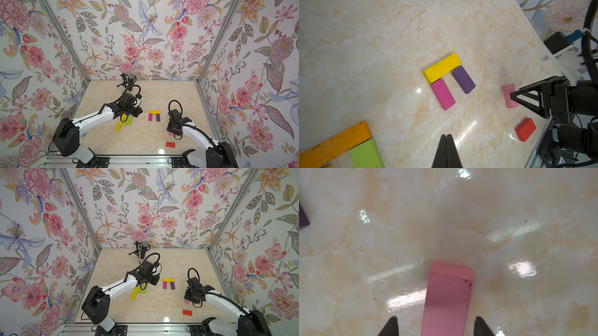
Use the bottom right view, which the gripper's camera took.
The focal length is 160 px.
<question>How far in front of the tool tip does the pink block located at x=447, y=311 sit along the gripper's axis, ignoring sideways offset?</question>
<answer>Projected onto the approach axis, the distance from the fingertips to the pink block located at x=447, y=311 comes to 0.5 inches.</answer>
